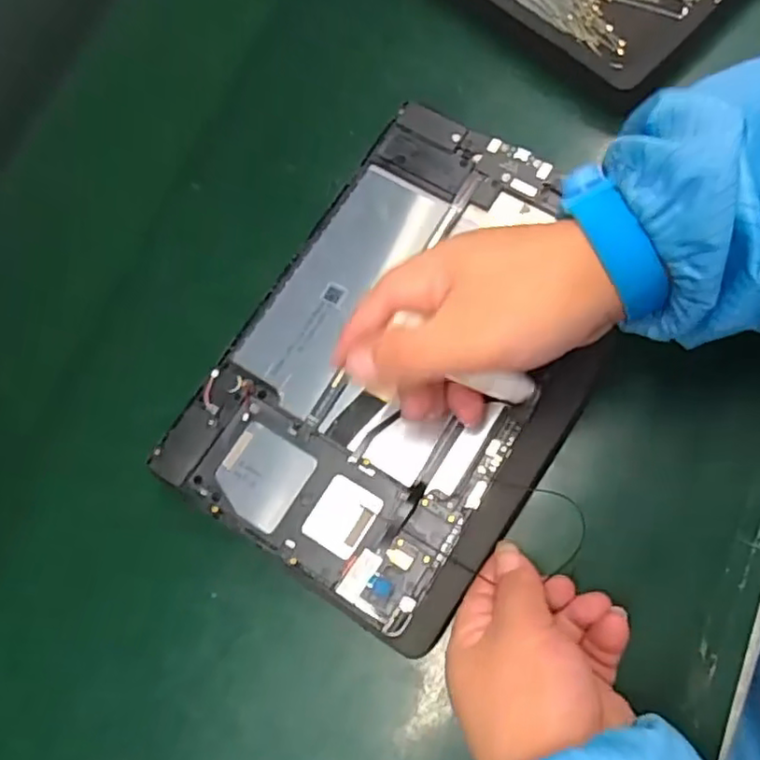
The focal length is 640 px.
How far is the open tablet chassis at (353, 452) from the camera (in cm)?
32.0
